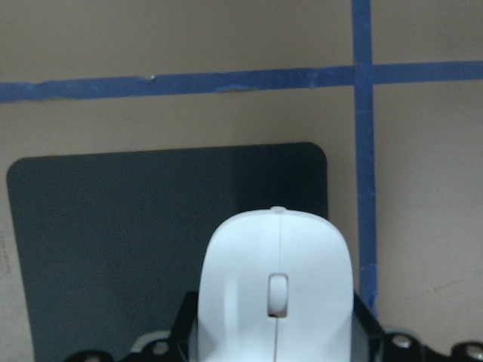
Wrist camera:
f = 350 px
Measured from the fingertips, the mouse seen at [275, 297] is 0.03 m away.
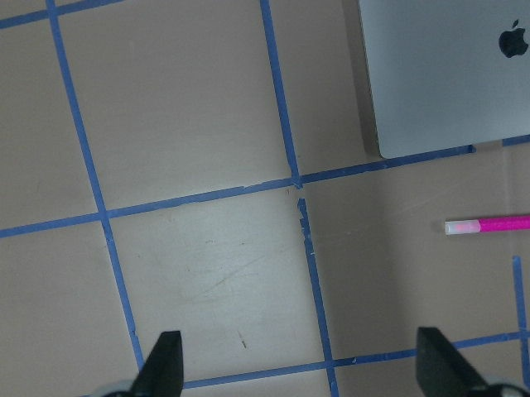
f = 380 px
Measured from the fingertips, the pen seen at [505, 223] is 0.38 m away.
